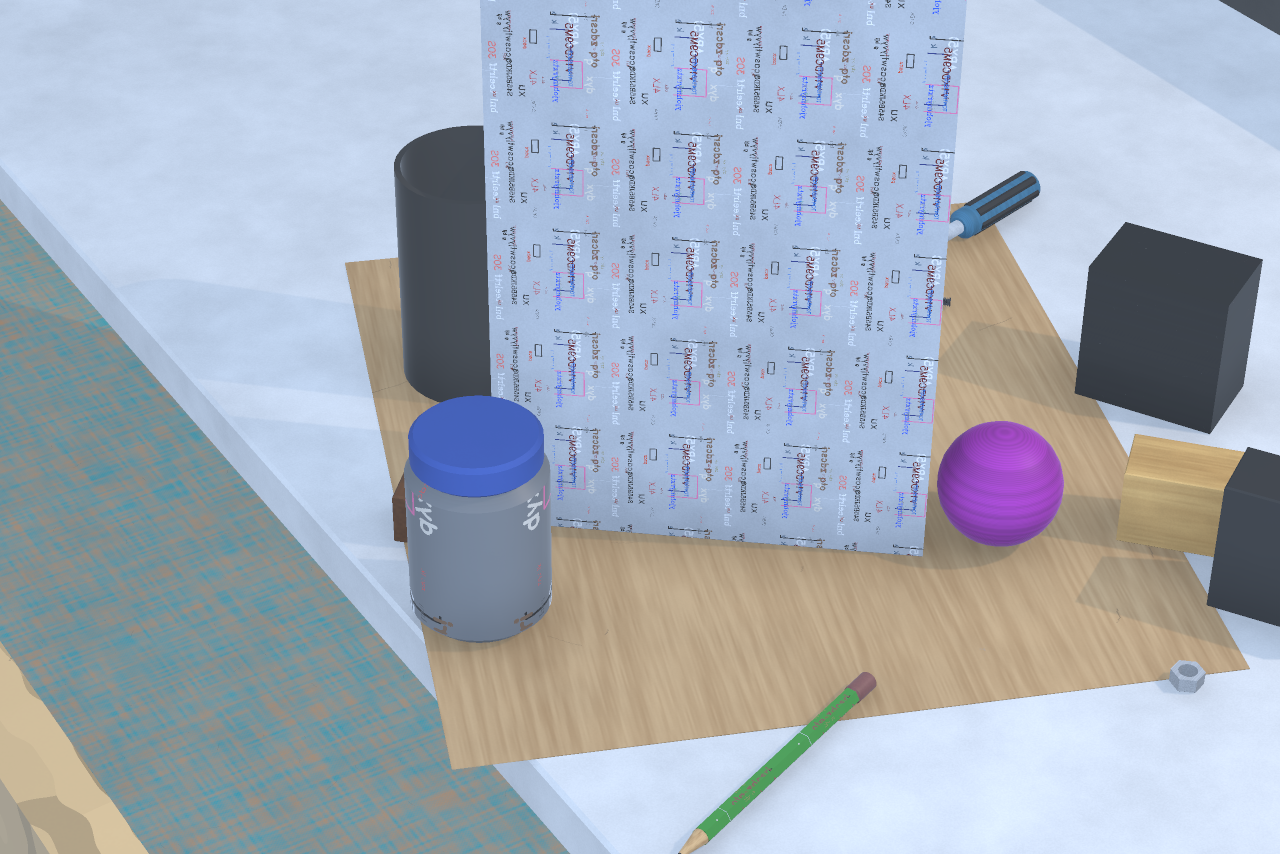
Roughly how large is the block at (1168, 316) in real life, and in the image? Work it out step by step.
True size ≈ 8.6 cm
Edge pixels: (1142, 413), (1189, 239)
Apparent size = √((1189 − 1142)² + (413 − 239)²) = 180 px
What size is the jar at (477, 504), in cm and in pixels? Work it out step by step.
True size ≈ 10.6 cm
Edge pixels: (476, 396), (479, 642)
Apparent size = √((479 − 476)² + (642 − 396)²) = 246 px
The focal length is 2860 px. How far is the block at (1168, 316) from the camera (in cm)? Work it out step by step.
Distance = focal length × true size ÷ apparent size = 2860 × 8.6 ÷ 180 = 136.6 cm
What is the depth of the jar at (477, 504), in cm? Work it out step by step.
Distance = focal length × true size ÷ apparent size = 2860 × 10.6 ÷ 246 = 123.2 cm
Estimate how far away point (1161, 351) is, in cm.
136.0
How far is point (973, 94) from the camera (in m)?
1.648
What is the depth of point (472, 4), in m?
1.737
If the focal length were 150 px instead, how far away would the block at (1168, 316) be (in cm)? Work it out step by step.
Distance = focal length × true size ÷ apparent size = 150 × 8.6 ÷ 180 = 7.2 cm
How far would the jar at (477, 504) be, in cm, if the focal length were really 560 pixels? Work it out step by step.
Distance = focal length × true size ÷ apparent size = 560 × 10.6 ÷ 246 = 24.1 cm
